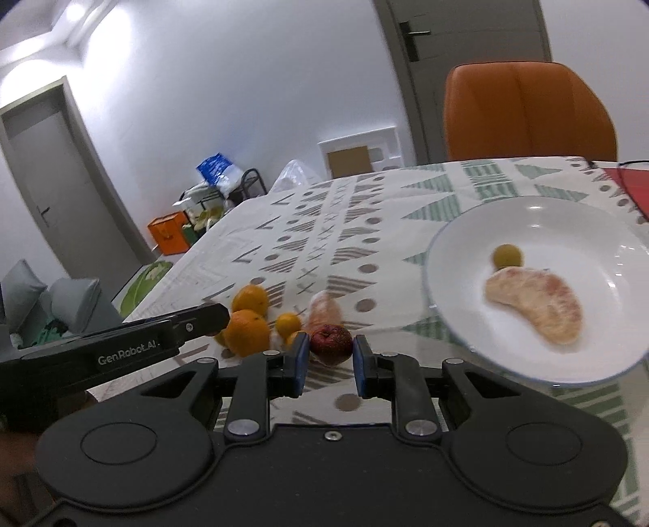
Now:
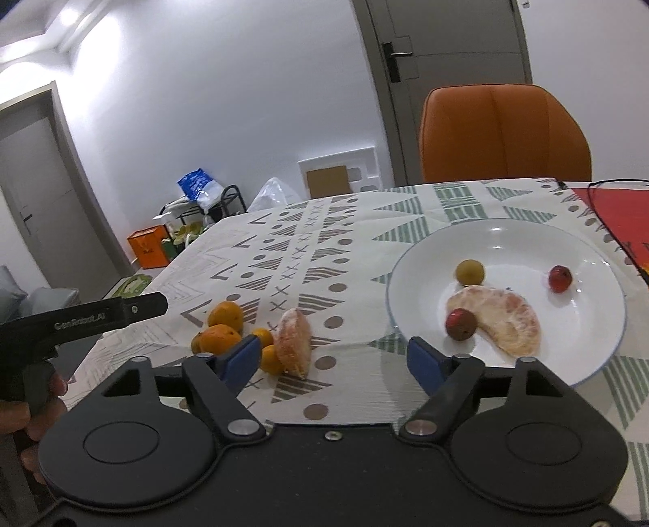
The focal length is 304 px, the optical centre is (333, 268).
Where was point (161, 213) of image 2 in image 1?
[181, 199]
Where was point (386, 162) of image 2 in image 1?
[408, 142]
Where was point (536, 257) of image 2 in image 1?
[575, 237]
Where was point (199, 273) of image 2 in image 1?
[221, 257]
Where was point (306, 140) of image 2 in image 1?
[325, 121]
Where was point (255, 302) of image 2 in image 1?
[281, 285]
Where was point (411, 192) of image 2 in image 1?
[439, 169]
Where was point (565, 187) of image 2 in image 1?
[594, 166]
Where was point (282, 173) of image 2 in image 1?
[303, 155]
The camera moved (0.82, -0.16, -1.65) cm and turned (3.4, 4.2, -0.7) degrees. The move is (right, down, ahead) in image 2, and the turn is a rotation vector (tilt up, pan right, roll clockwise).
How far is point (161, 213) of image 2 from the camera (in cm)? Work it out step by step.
In image 1: (181, 199)
Lens distortion: too large to triangulate
Estimated depth ≈ 194.9 cm
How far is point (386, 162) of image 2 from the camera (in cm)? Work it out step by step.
In image 1: (408, 142)
Lens distortion: too large to triangulate
Estimated depth ≈ 162.6 cm
